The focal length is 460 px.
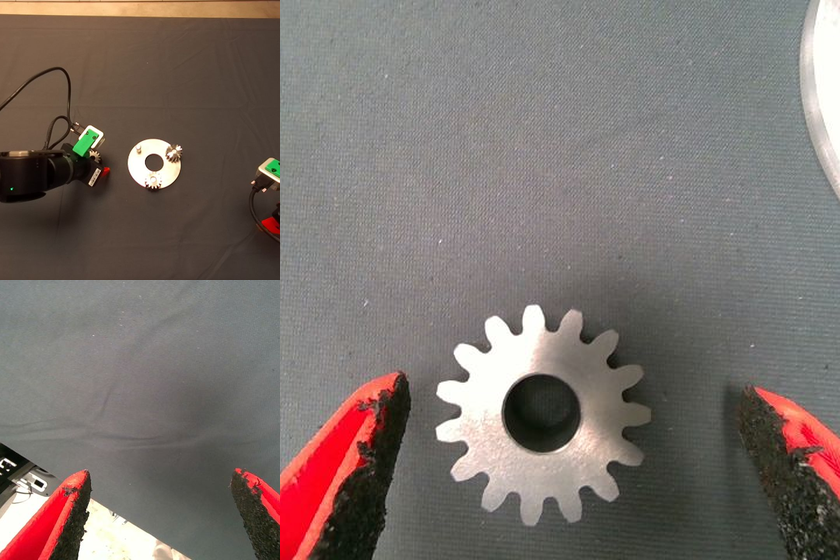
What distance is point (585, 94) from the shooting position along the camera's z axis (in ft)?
0.401

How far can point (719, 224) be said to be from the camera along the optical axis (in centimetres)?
11.9

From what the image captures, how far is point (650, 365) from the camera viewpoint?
11.4 centimetres

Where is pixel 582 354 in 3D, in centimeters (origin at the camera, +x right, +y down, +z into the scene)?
(0.4, 1.5, 8.9)

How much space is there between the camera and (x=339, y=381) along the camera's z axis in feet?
0.361

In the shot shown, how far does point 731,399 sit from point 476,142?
3.62 inches

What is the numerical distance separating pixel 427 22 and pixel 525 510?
125 mm

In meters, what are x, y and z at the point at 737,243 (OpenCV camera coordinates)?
(0.045, -0.009, 0.118)

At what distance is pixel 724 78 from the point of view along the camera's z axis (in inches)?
4.87

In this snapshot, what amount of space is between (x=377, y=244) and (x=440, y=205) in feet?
0.063

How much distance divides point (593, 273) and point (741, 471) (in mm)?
60

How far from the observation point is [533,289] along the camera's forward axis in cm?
11.5

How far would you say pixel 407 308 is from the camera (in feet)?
0.371

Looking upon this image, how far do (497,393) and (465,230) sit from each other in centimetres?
4.7

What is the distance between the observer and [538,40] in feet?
0.408

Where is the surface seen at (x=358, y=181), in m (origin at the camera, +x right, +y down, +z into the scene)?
(-0.054, -0.026, 0.117)

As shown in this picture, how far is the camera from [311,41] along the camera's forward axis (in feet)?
0.400

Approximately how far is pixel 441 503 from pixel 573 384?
0.166 feet
